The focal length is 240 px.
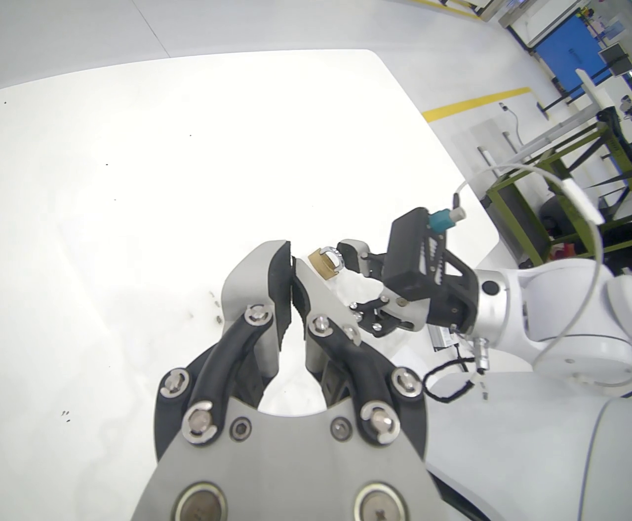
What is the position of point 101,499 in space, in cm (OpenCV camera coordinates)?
(-19.9, 23.8, 20.6)

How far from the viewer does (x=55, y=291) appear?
0.238 meters

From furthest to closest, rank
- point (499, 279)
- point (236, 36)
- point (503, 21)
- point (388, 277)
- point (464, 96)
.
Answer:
point (503, 21)
point (464, 96)
point (236, 36)
point (499, 279)
point (388, 277)

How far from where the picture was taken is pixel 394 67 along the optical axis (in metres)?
1.828

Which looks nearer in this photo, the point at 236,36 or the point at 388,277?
the point at 388,277

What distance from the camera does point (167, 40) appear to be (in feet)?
3.626

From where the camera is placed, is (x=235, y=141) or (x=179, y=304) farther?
(x=235, y=141)

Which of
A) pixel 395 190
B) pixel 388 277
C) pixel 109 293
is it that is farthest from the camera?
pixel 395 190

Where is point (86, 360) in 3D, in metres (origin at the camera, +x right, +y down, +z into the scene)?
(-0.224, 0.102, 0.235)

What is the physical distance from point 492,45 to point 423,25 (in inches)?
62.61

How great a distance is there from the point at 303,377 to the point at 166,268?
0.740ft

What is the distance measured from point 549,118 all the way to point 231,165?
15.768 feet

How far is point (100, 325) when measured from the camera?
0.811ft

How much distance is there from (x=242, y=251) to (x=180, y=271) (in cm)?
8.1

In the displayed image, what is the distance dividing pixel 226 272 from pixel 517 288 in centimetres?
31.2

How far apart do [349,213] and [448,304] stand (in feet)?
0.787

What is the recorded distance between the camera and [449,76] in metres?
2.118

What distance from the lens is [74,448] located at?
211 mm

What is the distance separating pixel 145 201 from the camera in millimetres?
296

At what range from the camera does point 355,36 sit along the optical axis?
1764 millimetres

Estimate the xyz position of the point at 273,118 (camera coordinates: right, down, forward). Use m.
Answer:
(-0.045, -0.253, 0.406)

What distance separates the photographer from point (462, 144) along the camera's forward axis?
1.834 meters

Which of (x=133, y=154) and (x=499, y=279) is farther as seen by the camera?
(x=133, y=154)
